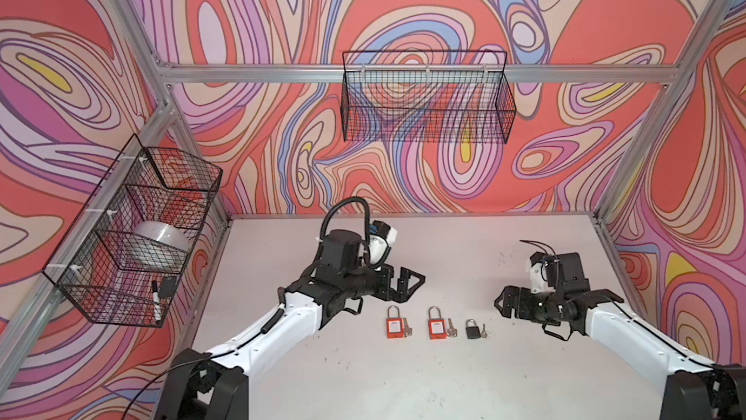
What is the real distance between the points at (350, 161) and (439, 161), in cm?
25.7
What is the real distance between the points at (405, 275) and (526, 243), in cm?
26.2
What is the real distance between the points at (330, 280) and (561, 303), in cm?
39.7
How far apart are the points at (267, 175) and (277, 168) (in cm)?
4.0
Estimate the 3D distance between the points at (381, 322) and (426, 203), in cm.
44.8
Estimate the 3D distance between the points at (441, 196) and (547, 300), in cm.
56.6
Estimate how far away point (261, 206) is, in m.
1.251
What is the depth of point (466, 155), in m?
1.135
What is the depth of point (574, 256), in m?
0.720
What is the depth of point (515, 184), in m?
1.208
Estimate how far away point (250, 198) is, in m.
1.219
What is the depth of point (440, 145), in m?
1.110
